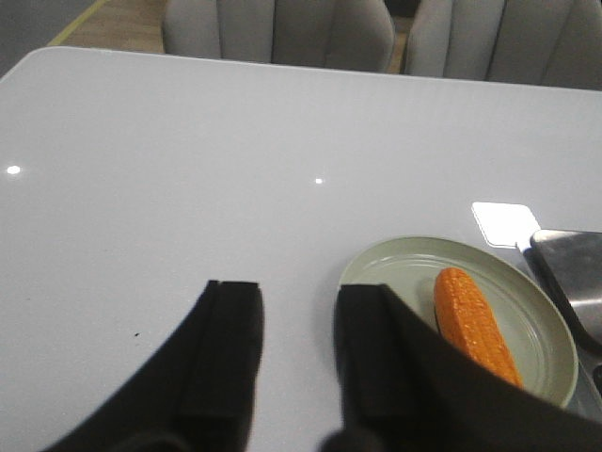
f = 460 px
[request] Quick one: depth of the point at (143,371)? Use cm. Answer in JSON.
[reply] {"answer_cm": 7.8}
[request] camera to the point at (59,410) distance pls
Use cm. Answer in JSON.
[reply] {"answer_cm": 32.8}
[request] Need the farther of the point at (582,99) and the point at (284,264) from the camera. Answer in JSON.
[reply] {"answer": "point at (582,99)"}
[request] What is the distance between the camera and the point at (581,300)? Use cm. Answer in JSON.
[reply] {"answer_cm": 40.3}
